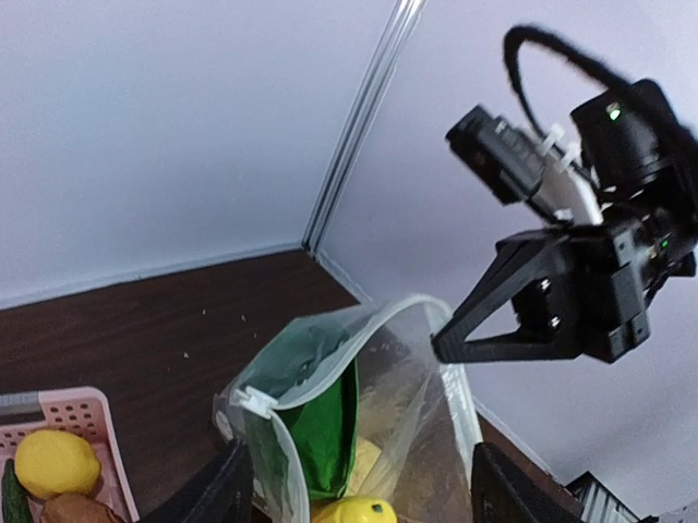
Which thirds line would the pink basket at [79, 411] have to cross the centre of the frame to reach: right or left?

Right

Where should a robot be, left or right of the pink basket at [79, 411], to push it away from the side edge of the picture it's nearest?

Left

